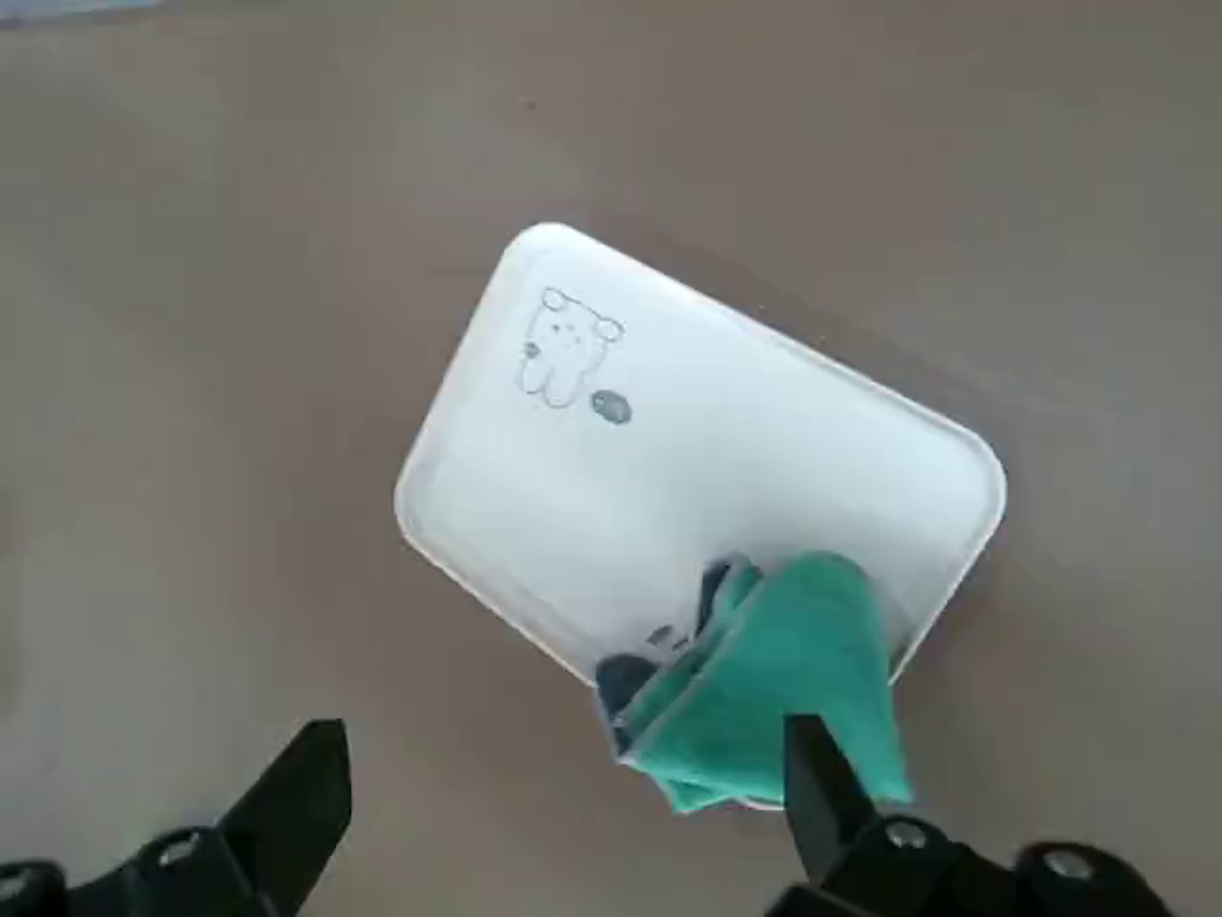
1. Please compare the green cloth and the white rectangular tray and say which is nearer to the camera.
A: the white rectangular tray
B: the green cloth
B
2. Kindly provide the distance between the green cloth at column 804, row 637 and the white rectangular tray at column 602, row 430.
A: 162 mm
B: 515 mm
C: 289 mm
A
